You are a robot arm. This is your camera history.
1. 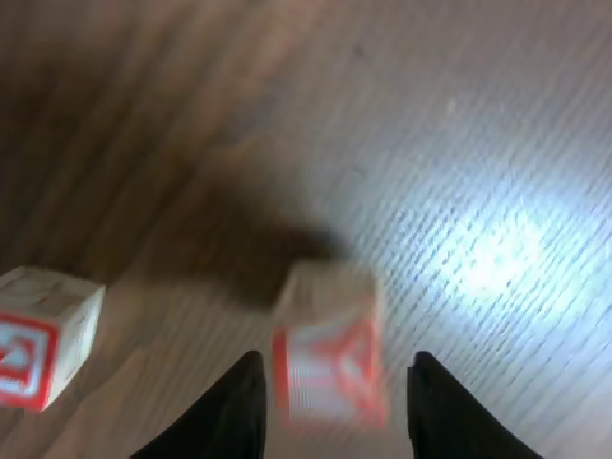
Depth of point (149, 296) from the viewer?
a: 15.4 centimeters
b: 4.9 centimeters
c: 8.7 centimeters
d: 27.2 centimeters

a

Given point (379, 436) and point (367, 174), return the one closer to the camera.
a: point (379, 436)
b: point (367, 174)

b

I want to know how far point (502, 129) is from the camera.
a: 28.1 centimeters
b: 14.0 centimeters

b

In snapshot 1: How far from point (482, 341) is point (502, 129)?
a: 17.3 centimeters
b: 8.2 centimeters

b

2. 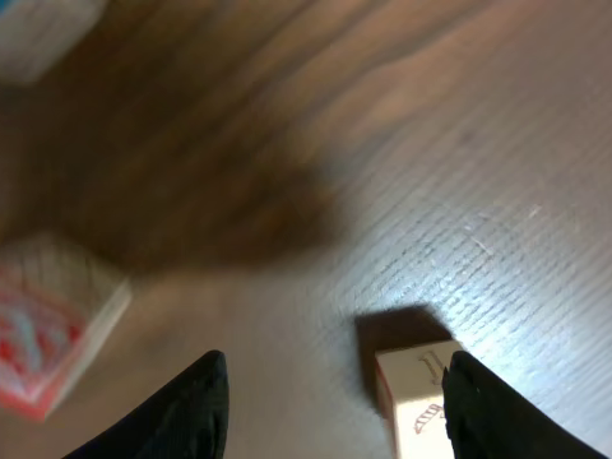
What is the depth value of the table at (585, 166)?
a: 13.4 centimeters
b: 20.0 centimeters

a

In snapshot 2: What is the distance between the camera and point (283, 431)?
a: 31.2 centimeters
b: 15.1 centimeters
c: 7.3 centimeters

b

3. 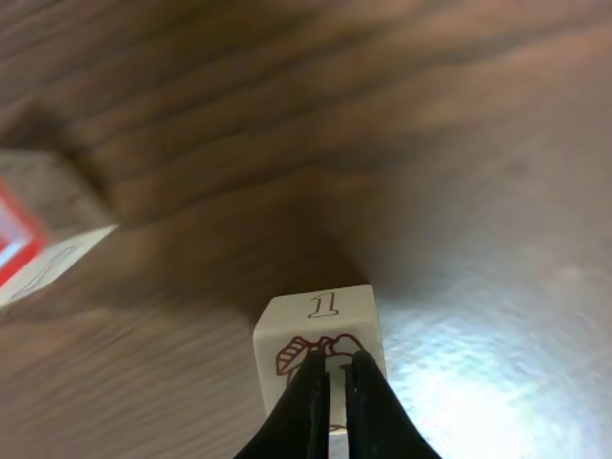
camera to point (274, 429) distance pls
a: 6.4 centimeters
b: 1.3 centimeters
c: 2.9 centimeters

a

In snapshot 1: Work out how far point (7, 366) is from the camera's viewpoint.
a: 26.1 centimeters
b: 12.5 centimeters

b

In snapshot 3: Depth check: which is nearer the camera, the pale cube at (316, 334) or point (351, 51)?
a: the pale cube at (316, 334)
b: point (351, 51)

a

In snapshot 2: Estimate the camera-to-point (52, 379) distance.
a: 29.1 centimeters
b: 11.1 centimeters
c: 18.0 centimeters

b

